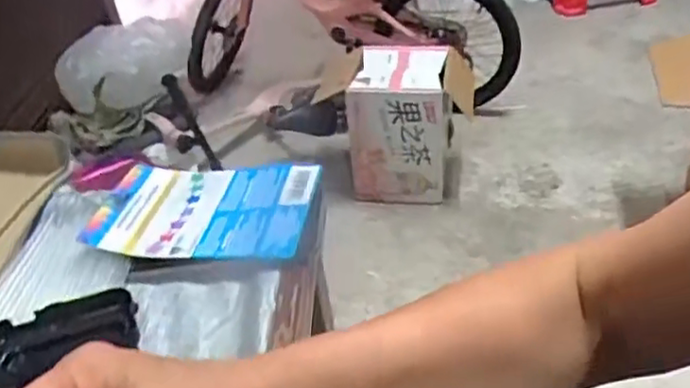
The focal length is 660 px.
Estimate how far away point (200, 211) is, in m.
0.548
